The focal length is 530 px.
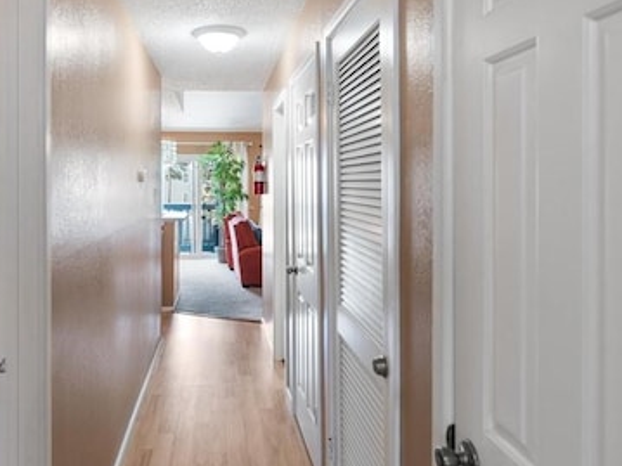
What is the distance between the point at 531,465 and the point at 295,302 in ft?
7.68

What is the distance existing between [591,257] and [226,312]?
5356 millimetres

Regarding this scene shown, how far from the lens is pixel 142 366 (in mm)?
3422

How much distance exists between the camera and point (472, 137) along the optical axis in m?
0.97

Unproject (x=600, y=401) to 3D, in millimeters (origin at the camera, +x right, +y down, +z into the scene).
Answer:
(340, 200, 679)

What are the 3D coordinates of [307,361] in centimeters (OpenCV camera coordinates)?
(-3, 66, 277)

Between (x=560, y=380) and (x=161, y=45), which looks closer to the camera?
(x=560, y=380)

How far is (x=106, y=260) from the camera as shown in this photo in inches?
90.5

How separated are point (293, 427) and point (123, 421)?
3.12 ft

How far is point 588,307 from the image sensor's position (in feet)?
2.27

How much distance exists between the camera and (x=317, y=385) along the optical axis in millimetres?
2461

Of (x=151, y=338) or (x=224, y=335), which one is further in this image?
(x=224, y=335)

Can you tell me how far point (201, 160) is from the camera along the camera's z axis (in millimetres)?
9971

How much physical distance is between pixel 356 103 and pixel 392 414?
38.5 inches

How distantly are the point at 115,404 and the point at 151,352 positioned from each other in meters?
1.50

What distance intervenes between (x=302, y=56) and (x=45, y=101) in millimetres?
1605

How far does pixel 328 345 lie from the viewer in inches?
87.3

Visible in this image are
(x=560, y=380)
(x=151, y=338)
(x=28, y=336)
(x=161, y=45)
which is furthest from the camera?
(x=151, y=338)

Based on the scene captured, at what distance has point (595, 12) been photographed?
0.66 meters

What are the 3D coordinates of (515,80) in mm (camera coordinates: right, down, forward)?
(303, -230, 836)

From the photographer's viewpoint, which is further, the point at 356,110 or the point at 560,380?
the point at 356,110

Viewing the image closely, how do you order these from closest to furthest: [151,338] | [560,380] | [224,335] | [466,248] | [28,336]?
[560,380], [466,248], [28,336], [151,338], [224,335]

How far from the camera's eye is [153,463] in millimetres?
2534
